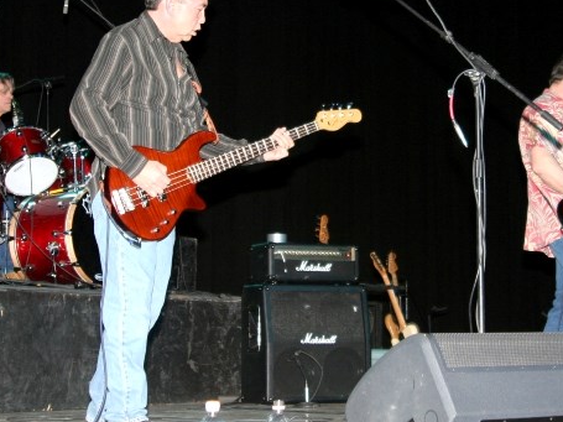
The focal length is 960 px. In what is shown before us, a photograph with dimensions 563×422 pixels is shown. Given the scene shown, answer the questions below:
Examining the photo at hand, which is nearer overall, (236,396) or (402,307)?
(236,396)

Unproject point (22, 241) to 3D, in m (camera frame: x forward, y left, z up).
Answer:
(6.17, 1.63, -0.19)

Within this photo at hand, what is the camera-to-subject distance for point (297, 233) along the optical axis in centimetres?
762

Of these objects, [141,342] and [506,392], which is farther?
[141,342]

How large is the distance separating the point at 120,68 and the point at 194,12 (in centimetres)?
35

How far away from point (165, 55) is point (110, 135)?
0.40 meters

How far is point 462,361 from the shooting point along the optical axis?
2442 mm

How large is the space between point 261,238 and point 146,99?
413 centimetres

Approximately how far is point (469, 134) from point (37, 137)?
393 cm

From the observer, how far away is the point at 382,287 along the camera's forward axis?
695 cm

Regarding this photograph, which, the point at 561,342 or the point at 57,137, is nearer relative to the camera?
the point at 561,342

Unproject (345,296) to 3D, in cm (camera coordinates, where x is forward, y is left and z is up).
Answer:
(529, -35, -47)

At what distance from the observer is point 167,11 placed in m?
3.45

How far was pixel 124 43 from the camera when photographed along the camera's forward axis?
336 centimetres

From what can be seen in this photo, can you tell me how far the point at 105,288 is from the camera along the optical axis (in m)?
3.30

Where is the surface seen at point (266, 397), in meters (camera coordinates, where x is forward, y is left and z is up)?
(4.97, 0.08, -0.96)

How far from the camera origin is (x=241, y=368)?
5.25 metres

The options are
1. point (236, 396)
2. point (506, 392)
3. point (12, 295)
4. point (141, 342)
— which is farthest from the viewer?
point (236, 396)

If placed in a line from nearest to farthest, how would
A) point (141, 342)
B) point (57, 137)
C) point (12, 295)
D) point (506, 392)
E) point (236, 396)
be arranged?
point (506, 392) < point (141, 342) < point (12, 295) < point (236, 396) < point (57, 137)

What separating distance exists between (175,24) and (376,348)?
163 inches

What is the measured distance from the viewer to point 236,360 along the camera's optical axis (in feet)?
18.5

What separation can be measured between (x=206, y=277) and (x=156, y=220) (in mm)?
3883

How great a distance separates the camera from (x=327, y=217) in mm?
7434
